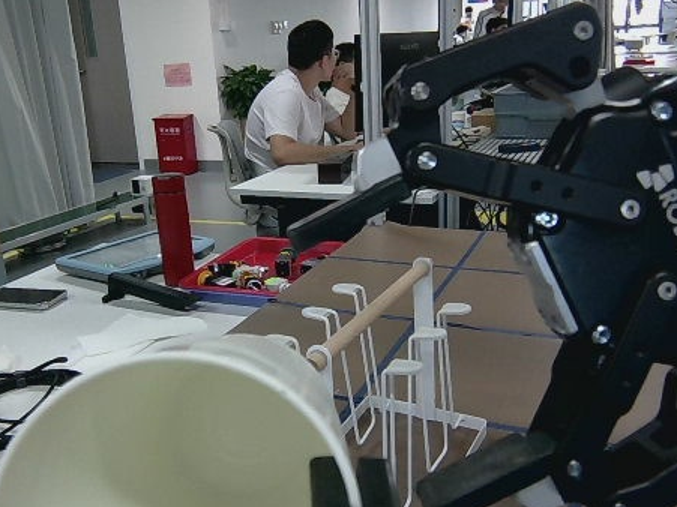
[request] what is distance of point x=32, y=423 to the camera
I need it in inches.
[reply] 6.4
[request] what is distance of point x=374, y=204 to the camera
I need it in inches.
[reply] 7.7
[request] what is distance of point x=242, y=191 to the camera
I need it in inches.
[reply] 90.7
